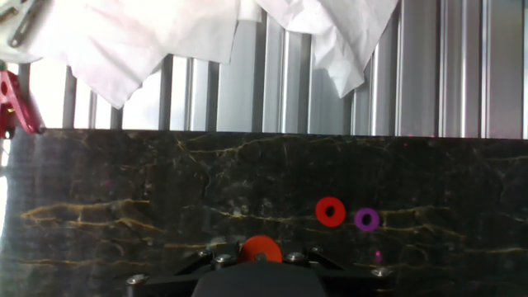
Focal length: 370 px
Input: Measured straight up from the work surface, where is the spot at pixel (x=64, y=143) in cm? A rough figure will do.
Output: Its height is 0 cm.
